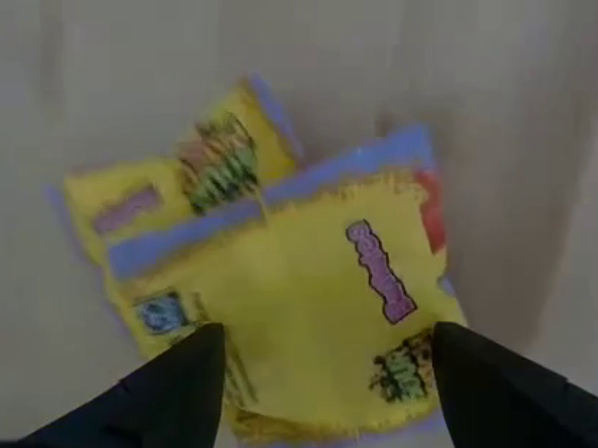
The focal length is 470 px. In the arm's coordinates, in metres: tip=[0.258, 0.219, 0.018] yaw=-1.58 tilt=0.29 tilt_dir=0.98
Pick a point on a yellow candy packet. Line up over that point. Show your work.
Yellow candy packet: at (128, 199)
Spot straight below the gripper: (321, 340)
Error right in the image ≈ -0.048 m
Error up in the image ≈ 0.032 m
Image right, in the arm's axes = (cos(yaw), sin(yaw)) = (cos(-1.58), sin(-1.58)) = (-0.009, -1.000)
Image up, in the arm's axes = (-sin(yaw), cos(yaw)) = (1.000, -0.009)
Move = error right × image right + error up × image up = -0.048 × (-0.009, -1.000) + 0.032 × (1.000, -0.009) = (0.032, 0.048) m
New position = tip + move = (0.258, 0.219) + (0.032, 0.048) = (0.290, 0.267) m
Distance to move = √(0.032² + 0.048²) = 0.058 m
Lined up already (within 0.02 m)? 0.058 ≥ 0.02, so no
